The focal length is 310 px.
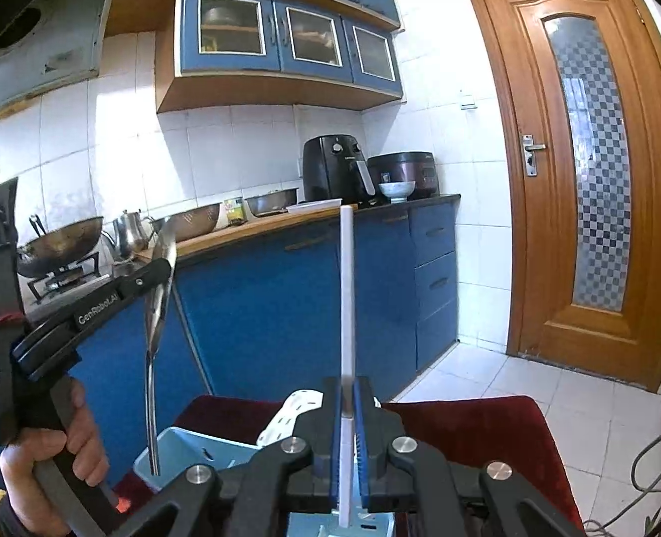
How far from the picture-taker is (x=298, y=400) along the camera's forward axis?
1.049ft

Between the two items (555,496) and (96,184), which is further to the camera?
(96,184)

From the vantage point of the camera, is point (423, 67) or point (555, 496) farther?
point (423, 67)

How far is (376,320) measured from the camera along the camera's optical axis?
1073 millimetres

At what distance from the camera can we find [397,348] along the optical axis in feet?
3.889

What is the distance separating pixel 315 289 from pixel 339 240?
16.5cm

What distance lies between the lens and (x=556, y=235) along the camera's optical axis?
3.445 feet

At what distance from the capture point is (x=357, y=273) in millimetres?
983

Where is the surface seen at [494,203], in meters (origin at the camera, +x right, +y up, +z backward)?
(0.738, 0.316, -1.247)

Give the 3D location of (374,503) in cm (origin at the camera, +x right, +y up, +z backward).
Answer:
(1.0, -5.6, -5.8)

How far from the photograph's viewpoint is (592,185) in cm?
87.8

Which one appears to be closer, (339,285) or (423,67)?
(339,285)

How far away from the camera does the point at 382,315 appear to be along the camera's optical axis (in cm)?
109.5

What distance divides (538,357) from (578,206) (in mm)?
755

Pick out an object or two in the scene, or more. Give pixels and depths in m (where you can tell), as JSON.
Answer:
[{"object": "long white stick-like utensil", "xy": [347, 286]}, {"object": "air fryer", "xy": [334, 167], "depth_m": 1.131}, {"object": "wooden door", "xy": [589, 170], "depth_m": 0.869}, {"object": "blue kitchen counter", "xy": [293, 280], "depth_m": 0.821}, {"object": "spoon", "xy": [150, 386], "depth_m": 0.194}, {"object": "dark red cloth", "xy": [484, 425], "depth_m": 0.324}]

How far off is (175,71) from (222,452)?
996mm

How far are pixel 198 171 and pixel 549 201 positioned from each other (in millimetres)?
1432

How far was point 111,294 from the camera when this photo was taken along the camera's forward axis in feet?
0.444
